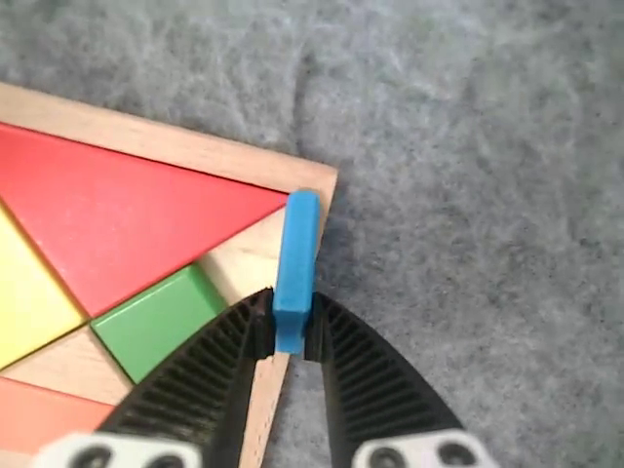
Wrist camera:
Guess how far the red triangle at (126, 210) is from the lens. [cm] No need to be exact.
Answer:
13 centimetres
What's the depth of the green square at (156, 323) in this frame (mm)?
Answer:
135 millimetres
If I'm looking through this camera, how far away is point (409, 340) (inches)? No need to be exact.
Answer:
6 inches
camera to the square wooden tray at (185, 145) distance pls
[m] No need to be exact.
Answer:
0.12 metres
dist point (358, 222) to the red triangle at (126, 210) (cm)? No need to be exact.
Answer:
7 centimetres
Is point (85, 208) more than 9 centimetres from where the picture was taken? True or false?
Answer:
True
